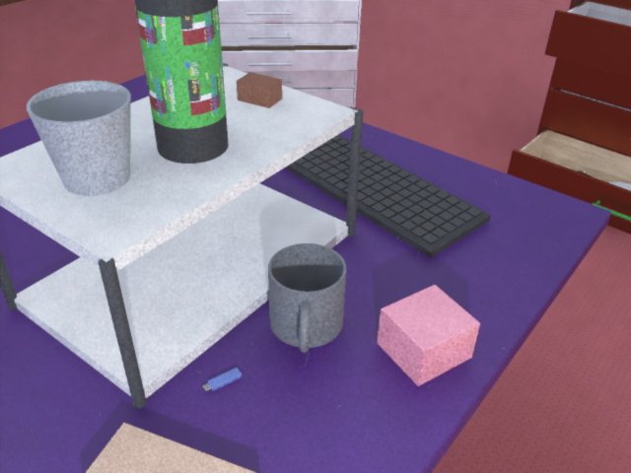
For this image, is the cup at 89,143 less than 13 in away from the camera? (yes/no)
no
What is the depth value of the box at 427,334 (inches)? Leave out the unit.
25.0
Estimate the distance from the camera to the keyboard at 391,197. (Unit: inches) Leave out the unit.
35.6
